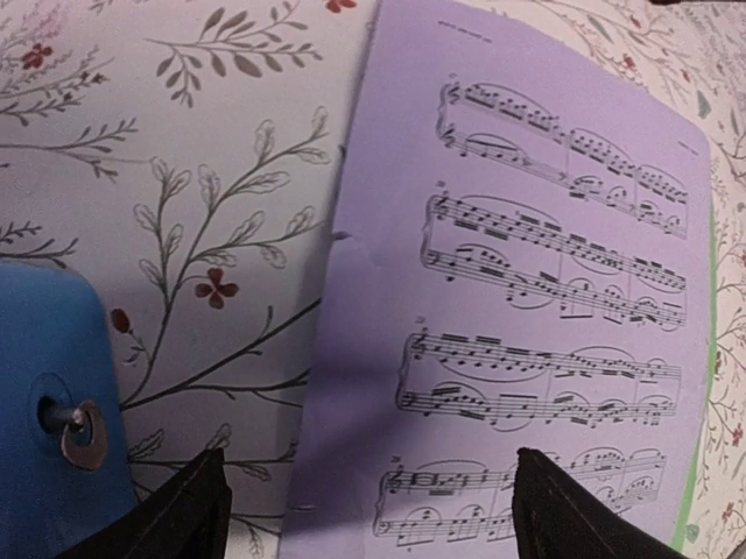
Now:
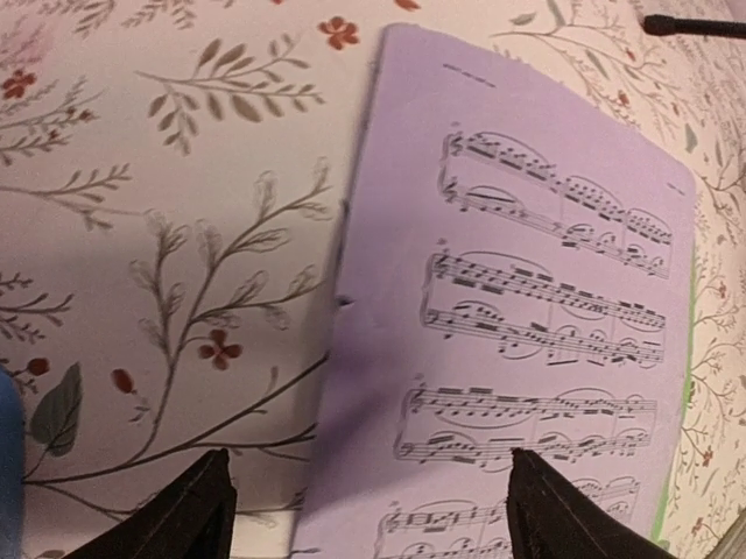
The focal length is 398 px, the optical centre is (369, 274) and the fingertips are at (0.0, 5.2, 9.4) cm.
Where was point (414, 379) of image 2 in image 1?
[415, 322]
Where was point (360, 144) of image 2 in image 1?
[357, 94]
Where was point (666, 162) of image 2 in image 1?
[676, 122]
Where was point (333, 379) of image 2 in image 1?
[329, 318]
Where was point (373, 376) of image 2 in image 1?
[371, 317]
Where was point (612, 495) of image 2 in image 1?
[636, 468]
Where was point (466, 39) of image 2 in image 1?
[463, 1]
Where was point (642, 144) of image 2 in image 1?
[651, 103]
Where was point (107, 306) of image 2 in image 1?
[110, 248]
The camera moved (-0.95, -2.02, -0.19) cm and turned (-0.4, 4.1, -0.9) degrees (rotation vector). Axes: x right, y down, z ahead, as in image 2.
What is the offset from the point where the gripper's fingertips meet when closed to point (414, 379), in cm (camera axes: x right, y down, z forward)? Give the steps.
Match in image 1: (415, 322)
Lens distortion: small
Without the rotation = (415, 322) rotated by (0.4, -4.1, 0.9) degrees = (386, 319)
Disparity in y = 319 - 379 = -60 px
Pixels from centre = 319 - 274 = 45 px
Depth = (focal length * move down - pixels from centre * move ahead) / disparity = (398 * (-2.02) - 45 * (-0.19)) / (-60) = (-803.96 - (-8.55)) / (-60) = -795.41 / (-60) = 13.3 cm
Right of the camera = (x - centre x) * depth / focal length = (414 - 369) * 13.3 / 398 = 1.5 cm
Down from the camera = (y - centre y) * depth / focal length = (379 - 274) * 13.3 / 398 = 3.5 cm
Offset = (right, down, depth) - fingertips = (1.5, 3.5, 13.3) - (0.0, 5.2, 9.4) = (1.5, -1.7, 3.9) cm
Between the fingers? no
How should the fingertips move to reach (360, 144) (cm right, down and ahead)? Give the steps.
Match in image 1: (357, 94)
Lens distortion: too large to triangulate
Depth by eye ≈ 13.3 cm
Right of the camera ≈ -0.3 cm
Down from the camera ≈ -4.5 cm
Offset = (right, down, depth) - fingertips = (-0.3, -4.5, 13.3) - (0.0, 5.2, 9.4) = (-0.3, -9.7, 3.9) cm
Between the fingers? no
